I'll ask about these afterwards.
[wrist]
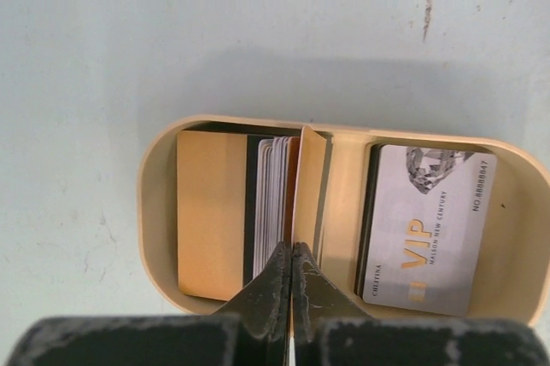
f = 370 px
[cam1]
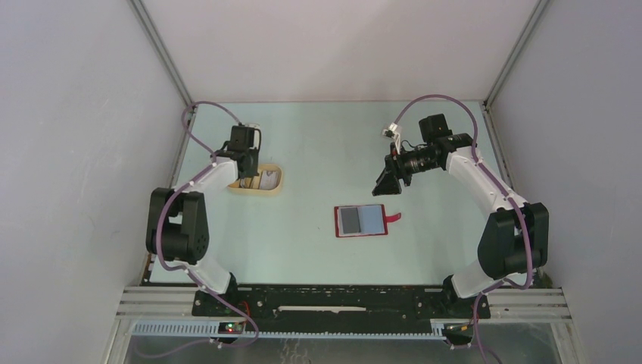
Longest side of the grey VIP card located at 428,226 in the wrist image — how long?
80 millimeters
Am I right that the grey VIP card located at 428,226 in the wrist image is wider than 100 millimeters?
no
